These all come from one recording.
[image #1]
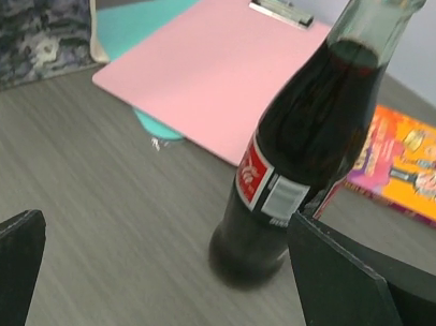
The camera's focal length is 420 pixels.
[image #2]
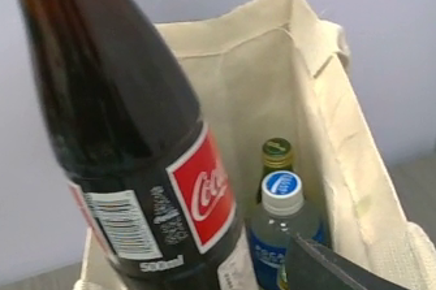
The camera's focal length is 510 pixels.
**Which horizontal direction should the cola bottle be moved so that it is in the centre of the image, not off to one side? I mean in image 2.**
Right

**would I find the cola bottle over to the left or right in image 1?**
Right

